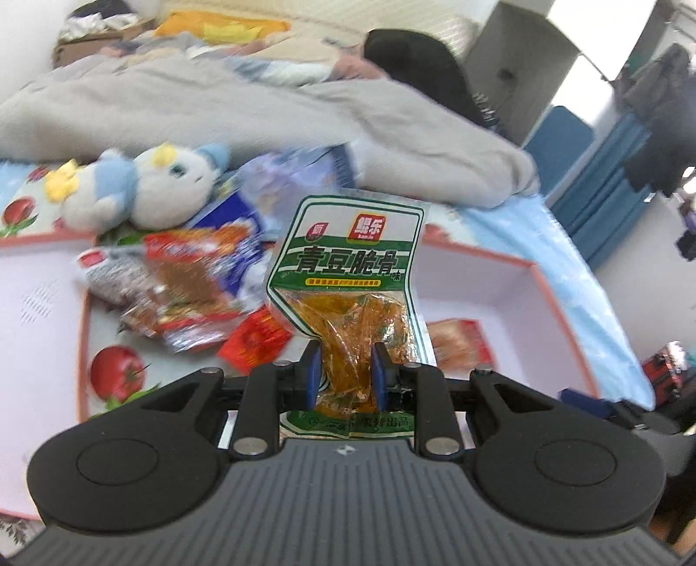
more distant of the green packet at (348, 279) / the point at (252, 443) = The green packet at (348, 279).
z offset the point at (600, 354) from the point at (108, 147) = 17 cm.
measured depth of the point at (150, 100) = 48 cm.
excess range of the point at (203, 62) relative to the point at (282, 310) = 49 cm.
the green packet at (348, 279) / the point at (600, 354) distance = 73 cm.
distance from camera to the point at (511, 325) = 50 cm.
